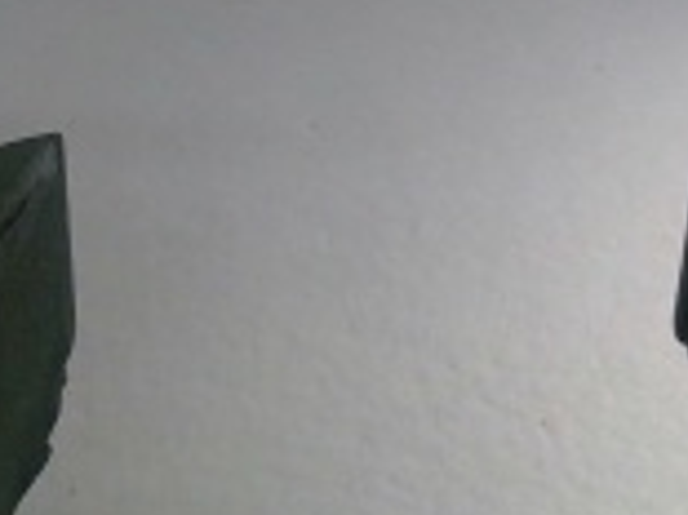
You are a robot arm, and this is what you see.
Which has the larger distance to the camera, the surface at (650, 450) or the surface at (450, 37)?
The surface at (450, 37)
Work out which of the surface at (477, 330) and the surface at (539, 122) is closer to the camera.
The surface at (477, 330)
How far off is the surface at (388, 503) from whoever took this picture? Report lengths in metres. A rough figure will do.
Approx. 0.15m
